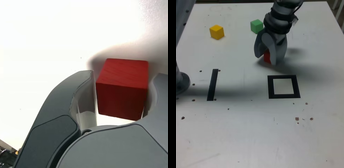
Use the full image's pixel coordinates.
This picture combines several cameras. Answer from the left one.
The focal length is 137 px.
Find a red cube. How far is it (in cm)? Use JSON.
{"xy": [123, 88], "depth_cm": 10.1}
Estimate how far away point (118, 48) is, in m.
0.13
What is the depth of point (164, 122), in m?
0.06
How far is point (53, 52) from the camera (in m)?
0.15
